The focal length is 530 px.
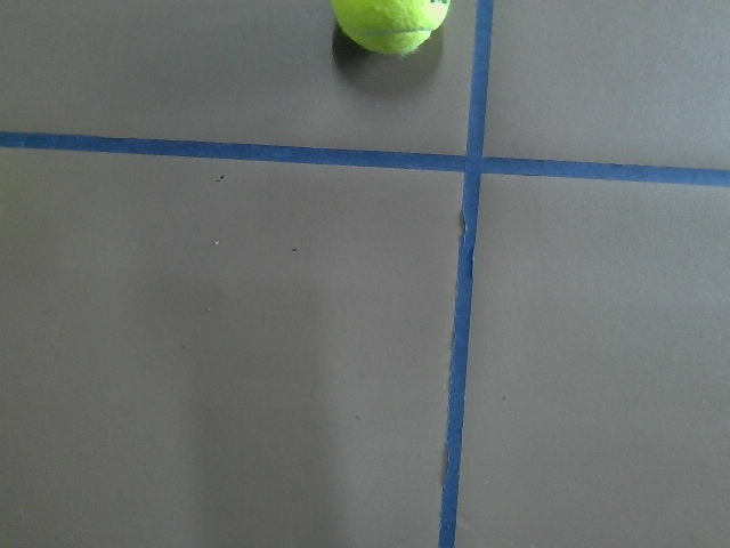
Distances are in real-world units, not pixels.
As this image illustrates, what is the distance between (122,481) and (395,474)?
18.0 cm

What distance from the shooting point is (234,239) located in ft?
1.11

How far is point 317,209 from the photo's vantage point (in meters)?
0.34

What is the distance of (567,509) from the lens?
0.34 meters

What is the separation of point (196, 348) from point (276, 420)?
70mm

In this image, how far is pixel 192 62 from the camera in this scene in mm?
332

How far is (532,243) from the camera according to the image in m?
0.33

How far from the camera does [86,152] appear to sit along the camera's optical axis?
337 mm

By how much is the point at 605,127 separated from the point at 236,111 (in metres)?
0.23

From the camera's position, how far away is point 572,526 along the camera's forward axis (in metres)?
0.34

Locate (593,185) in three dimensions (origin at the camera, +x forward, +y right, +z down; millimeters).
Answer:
(332, 143, -55)

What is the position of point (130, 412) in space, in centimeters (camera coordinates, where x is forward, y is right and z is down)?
(34.6, -15.5, 9.2)

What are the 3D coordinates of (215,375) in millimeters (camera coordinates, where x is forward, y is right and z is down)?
(344, -99, 67)

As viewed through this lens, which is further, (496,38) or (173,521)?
(173,521)

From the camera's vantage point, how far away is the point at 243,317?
34.1 centimetres

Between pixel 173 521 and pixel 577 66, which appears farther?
pixel 173 521

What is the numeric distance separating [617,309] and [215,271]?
259 mm

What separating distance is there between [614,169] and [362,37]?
0.575 ft

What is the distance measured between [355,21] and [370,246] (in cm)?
13.0

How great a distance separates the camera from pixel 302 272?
338 millimetres
